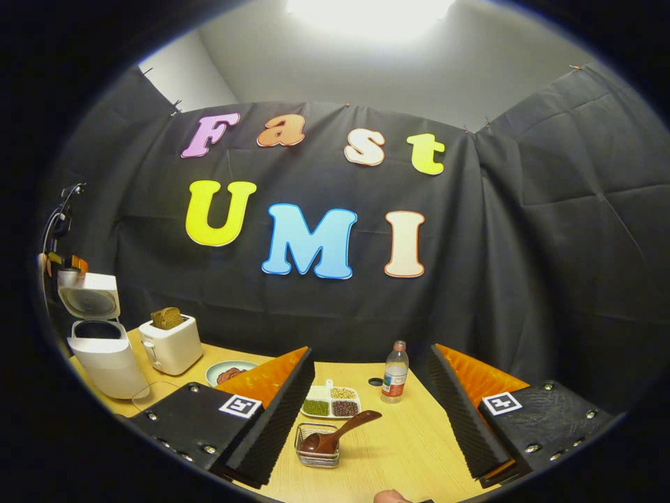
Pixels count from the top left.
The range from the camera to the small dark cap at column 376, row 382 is 590 millimeters.
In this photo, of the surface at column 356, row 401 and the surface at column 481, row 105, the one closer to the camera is the surface at column 356, row 401.
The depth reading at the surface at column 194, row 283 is 841 millimeters.
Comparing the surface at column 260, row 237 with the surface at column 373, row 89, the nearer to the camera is the surface at column 260, row 237.
